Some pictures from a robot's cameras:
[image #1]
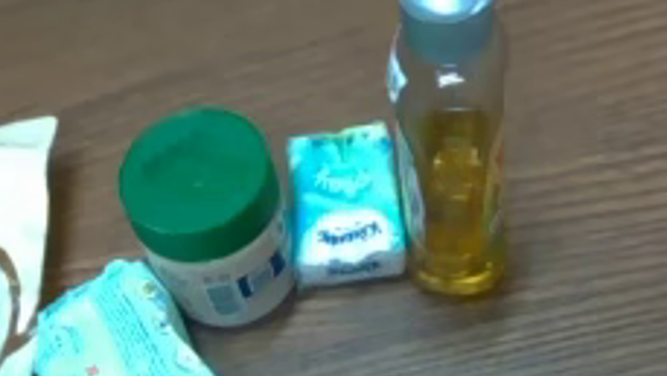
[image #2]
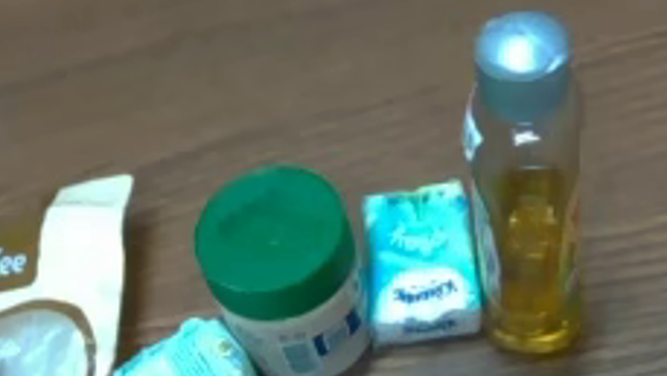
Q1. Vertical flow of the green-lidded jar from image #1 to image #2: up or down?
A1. down

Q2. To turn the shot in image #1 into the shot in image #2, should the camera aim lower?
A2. no

